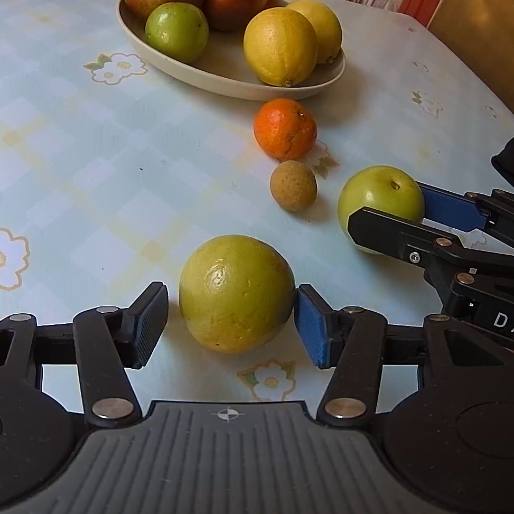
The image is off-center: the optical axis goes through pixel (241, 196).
> With the camera at the origin and axes x forward, y left, z up, what are the coordinates of the tangerine in inches?
[9.0, -1.3, 1.6]
